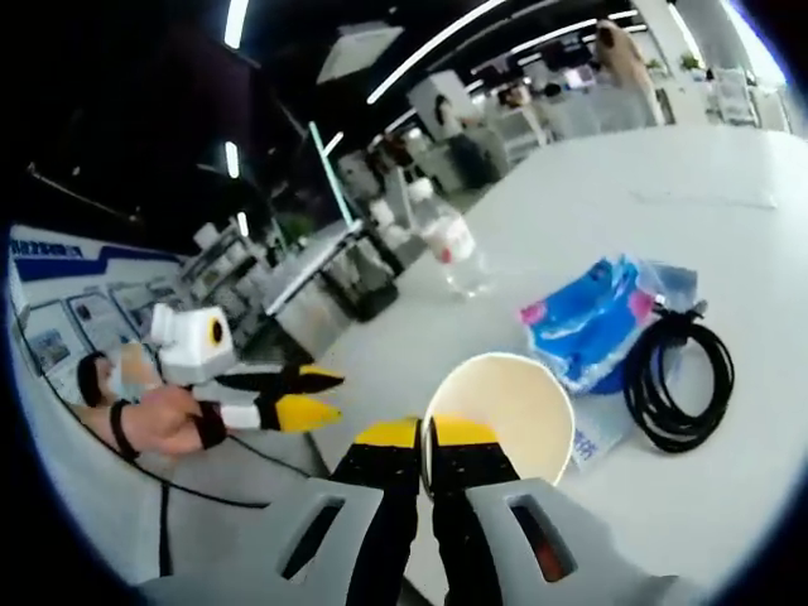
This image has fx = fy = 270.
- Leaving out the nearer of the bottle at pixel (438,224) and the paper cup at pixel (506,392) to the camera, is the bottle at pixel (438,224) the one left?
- Yes
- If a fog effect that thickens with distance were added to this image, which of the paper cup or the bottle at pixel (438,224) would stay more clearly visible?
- The paper cup
